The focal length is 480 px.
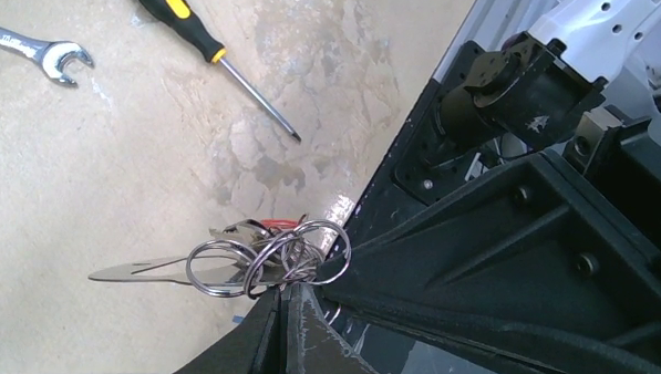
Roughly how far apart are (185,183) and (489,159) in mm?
316

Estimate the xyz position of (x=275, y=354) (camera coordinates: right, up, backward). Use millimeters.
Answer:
(-11, -33, -91)

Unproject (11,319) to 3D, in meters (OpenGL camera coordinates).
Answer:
(-0.222, -0.092, -0.317)

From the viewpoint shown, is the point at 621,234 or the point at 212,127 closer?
the point at 621,234

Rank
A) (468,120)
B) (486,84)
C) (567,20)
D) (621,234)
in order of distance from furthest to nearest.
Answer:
(468,120) > (486,84) > (567,20) > (621,234)

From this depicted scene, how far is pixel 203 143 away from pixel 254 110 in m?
0.06

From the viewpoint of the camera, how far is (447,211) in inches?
6.21

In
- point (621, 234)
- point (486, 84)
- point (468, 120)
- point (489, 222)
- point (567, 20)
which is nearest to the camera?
point (621, 234)

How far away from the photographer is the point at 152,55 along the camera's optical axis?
40.0 centimetres

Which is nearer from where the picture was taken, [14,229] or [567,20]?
[14,229]

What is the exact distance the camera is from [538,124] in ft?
1.27

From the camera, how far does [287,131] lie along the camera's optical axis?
17.14 inches

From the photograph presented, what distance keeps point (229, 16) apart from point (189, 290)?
24.8 centimetres

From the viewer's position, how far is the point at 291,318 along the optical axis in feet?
0.35

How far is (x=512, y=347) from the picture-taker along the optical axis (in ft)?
0.43

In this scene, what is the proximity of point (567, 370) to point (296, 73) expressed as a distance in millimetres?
374

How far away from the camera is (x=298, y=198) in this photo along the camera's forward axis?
42.6 centimetres

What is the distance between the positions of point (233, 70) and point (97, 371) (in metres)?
0.26

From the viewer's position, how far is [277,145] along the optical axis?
1.409ft

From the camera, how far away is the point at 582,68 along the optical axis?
1.189 ft

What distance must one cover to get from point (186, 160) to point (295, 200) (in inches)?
3.91

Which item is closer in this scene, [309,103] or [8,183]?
[8,183]

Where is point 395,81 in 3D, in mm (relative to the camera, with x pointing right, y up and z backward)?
(67, 109, -499)
